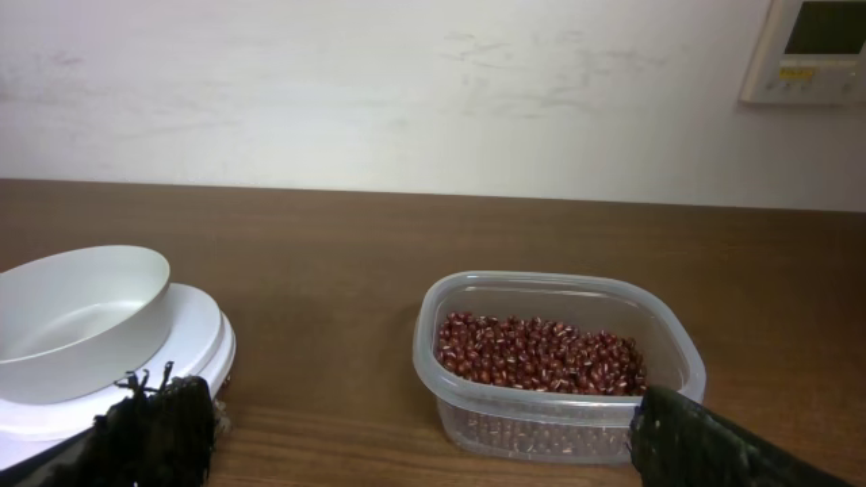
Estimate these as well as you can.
To line up with the white bowl seen at column 58, row 359, the gripper must shift left.
The approach-axis offset between the TCP and the white bowl seen at column 58, row 359 is 111 millimeters.
